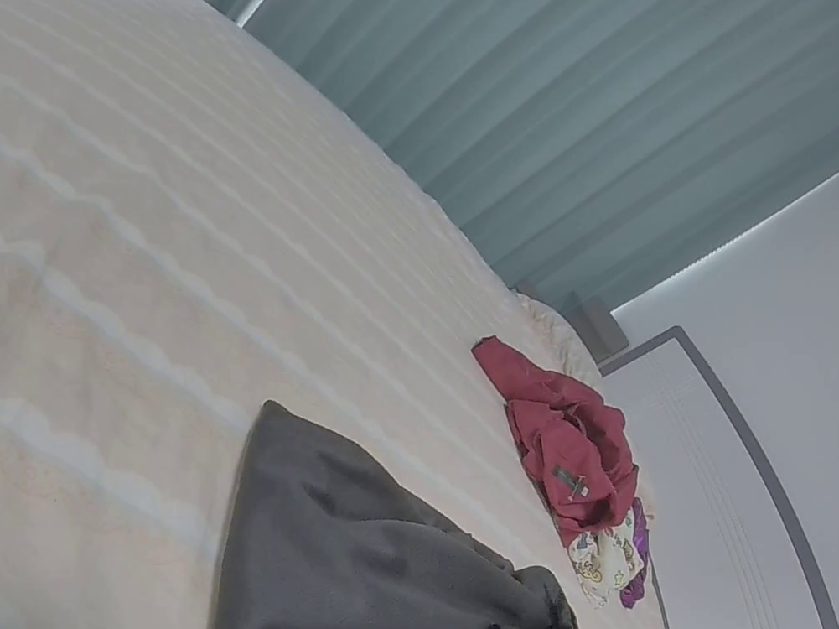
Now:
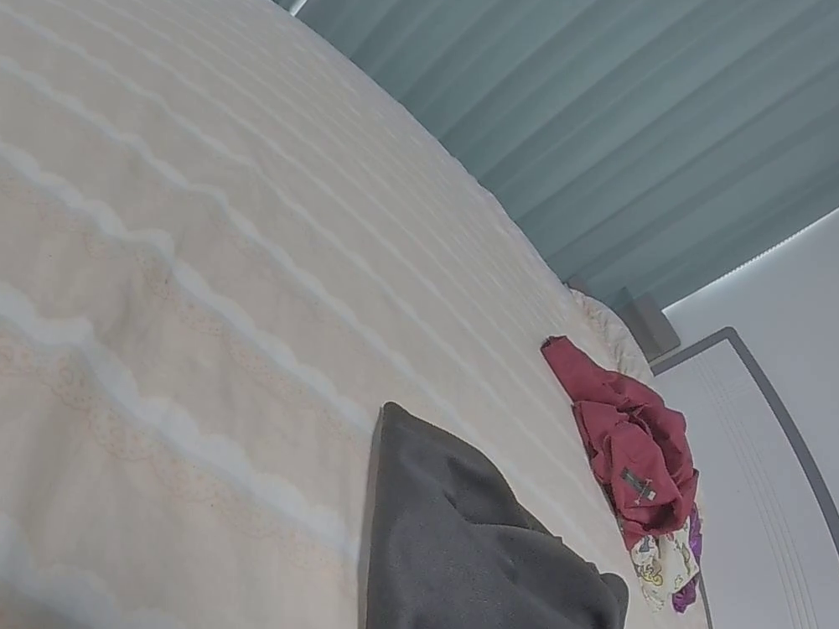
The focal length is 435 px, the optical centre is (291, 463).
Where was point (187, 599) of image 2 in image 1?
[20, 586]
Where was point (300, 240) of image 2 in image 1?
[191, 244]
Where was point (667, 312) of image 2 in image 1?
[616, 314]
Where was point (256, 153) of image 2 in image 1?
[159, 161]
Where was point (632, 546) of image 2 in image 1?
[569, 543]
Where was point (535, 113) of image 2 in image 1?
[481, 120]
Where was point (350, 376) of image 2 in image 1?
[230, 376]
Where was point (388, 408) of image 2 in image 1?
[267, 405]
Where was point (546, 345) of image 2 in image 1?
[478, 345]
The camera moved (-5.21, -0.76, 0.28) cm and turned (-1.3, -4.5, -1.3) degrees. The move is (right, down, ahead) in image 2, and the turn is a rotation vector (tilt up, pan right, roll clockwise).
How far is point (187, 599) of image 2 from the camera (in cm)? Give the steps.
Same point in image 1: (20, 586)
Lens distortion: too large to triangulate
Depth ≈ 14.6 cm
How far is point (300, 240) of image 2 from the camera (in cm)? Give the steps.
Same point in image 1: (191, 244)
Lens distortion: too large to triangulate
Depth ≈ 29.0 cm
